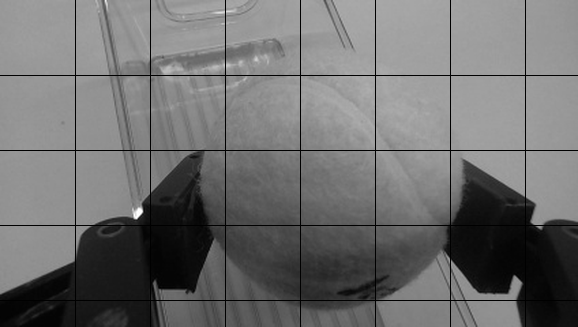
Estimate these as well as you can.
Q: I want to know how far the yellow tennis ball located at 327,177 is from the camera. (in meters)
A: About 0.045m.
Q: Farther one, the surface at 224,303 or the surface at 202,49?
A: The surface at 202,49.
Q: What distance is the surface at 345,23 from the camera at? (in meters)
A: About 0.238m.
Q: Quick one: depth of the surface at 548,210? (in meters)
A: About 0.210m.
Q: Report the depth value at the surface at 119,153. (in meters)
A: About 0.187m.
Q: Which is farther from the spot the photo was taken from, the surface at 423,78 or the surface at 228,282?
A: The surface at 423,78.
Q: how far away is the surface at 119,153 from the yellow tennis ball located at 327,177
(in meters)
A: About 0.181m.
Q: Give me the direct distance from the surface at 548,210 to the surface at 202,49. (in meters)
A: About 0.273m.
